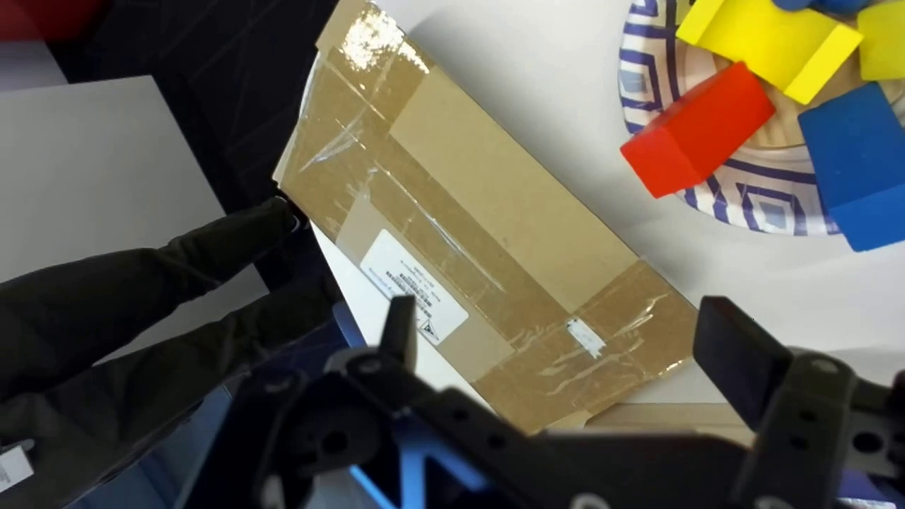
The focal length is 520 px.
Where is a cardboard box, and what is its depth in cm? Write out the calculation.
Location: (491, 219)
Edges: (308, 85), (629, 391)
Apparent span = sqrt((629 - 308)^2 + (391 - 85)^2) = 443 px
Physical span: about 24.7 cm
Depth = focal length * physical span / apparent span = 520 * 24.7 / 443 = 29.0 cm
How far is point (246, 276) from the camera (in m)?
1.603
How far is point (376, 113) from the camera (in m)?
0.279
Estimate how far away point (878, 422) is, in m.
0.110
